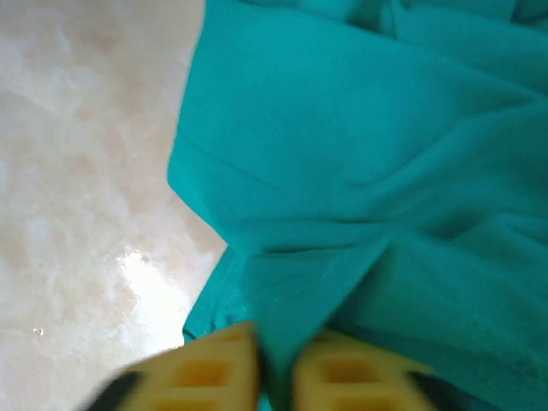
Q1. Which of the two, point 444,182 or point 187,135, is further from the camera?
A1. point 187,135

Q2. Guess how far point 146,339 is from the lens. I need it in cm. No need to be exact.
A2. about 16 centimeters

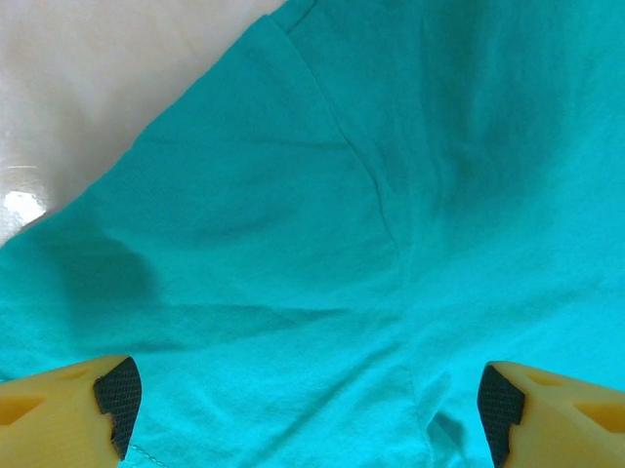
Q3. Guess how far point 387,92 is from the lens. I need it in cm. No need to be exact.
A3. about 11 centimeters

